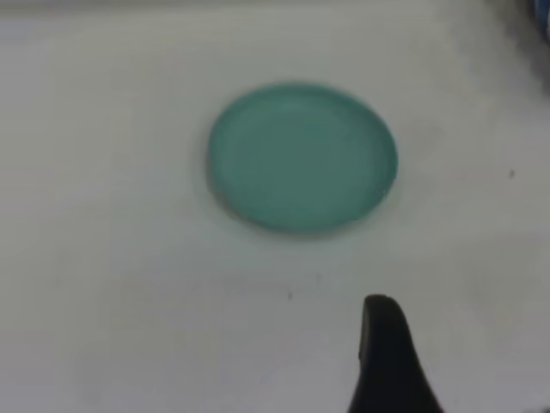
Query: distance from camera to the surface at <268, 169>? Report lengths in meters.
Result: About 0.550 meters
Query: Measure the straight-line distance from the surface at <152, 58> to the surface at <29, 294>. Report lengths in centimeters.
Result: About 30.7 centimeters
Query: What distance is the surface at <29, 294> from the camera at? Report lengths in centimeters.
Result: About 46.5 centimeters
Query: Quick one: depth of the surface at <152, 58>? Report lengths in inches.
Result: About 24.6 inches
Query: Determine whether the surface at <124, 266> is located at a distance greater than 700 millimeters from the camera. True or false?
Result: False
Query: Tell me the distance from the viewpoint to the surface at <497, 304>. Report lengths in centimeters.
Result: About 49.8 centimeters
